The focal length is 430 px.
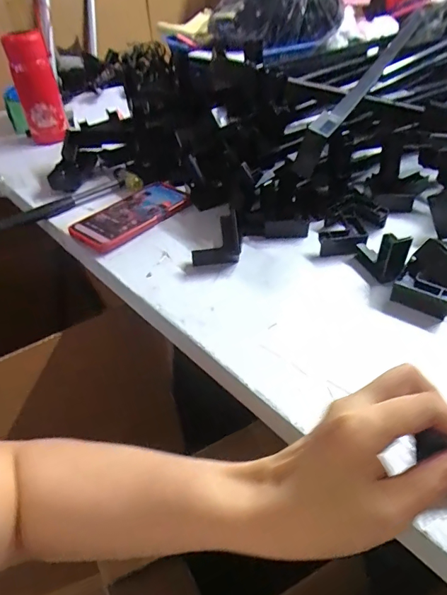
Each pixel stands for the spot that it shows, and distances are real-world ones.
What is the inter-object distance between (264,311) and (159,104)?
0.431 m

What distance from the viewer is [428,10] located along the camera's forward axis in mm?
991

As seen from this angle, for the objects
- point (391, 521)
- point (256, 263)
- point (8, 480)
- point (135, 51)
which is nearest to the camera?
point (391, 521)

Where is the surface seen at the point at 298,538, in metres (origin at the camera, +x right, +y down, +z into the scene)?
(0.041, 0.132, 0.232)

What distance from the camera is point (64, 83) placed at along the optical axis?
3.470ft

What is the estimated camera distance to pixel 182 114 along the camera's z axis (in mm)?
647

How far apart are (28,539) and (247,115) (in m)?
0.520

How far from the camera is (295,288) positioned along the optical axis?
46.7 centimetres

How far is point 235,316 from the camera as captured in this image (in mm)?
432

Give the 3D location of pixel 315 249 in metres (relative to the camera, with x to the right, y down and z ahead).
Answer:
(0.112, -0.059, 0.518)

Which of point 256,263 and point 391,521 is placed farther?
point 256,263

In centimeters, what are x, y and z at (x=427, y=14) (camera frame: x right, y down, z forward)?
(46.9, -65.2, 97.9)

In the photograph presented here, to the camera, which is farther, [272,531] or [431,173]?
[431,173]

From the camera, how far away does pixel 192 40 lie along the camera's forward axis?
88.5 cm

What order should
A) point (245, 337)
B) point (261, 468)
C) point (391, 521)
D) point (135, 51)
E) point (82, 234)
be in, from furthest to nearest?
point (135, 51), point (82, 234), point (245, 337), point (261, 468), point (391, 521)

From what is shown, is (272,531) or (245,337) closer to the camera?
(272,531)

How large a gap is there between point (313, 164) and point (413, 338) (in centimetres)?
27.1

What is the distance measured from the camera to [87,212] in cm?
61.1

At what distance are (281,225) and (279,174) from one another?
2.86 inches

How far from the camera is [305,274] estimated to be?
0.485 meters

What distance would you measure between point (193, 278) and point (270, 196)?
0.171m

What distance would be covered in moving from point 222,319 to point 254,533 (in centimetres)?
21.9

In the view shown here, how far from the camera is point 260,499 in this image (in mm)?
253
